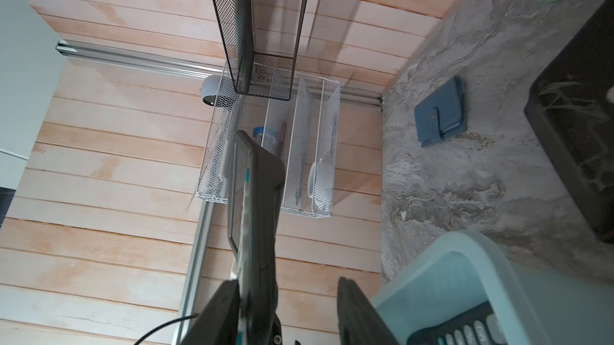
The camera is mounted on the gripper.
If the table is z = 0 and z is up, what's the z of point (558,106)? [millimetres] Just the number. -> 46
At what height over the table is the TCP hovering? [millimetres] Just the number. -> 253
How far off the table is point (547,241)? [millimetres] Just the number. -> 0
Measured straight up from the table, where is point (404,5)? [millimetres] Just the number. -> 57
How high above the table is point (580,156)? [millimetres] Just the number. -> 40
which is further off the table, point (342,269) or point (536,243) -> point (342,269)
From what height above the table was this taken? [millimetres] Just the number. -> 264
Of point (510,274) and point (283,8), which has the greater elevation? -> point (283,8)
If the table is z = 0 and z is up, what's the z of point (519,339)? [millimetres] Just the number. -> 147
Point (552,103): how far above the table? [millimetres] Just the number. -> 46
